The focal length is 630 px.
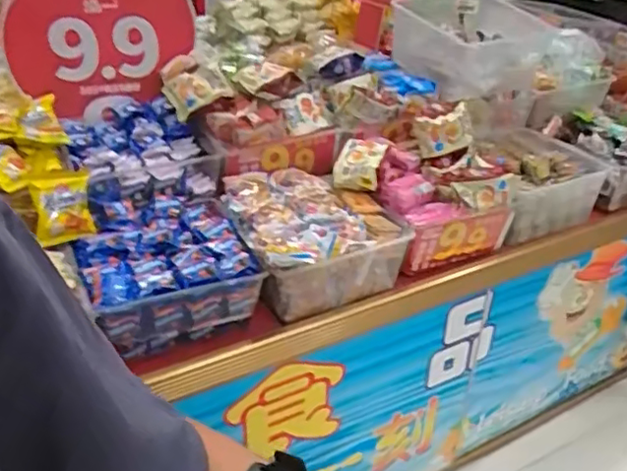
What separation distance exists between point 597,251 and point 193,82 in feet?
3.290

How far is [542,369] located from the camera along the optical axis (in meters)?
1.646

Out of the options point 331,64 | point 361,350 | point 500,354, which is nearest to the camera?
point 361,350

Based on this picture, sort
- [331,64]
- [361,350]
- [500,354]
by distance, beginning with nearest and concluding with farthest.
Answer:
[361,350], [331,64], [500,354]

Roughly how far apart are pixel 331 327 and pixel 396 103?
0.515 metres

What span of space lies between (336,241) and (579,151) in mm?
733

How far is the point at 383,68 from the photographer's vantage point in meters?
1.434

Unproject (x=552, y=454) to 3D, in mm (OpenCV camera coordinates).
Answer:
(651, 596, 1710)

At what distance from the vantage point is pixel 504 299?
1397 millimetres

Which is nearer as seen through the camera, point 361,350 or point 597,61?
point 361,350

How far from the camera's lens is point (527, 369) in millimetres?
1610

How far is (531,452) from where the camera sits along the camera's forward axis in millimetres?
1733

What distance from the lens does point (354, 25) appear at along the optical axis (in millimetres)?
1677

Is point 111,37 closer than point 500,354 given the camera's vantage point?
Yes

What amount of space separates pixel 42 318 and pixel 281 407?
3.162 feet

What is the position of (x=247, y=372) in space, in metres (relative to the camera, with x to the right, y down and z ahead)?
(-0.117, 0.243, 1.115)

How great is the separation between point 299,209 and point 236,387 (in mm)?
338

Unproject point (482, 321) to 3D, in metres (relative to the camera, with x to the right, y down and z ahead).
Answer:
(0.374, 0.190, 1.387)

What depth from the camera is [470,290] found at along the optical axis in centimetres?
130.8

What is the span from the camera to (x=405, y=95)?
1333mm

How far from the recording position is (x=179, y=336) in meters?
1.031

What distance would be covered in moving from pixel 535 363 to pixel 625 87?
0.821m

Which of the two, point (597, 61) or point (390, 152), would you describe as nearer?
point (390, 152)
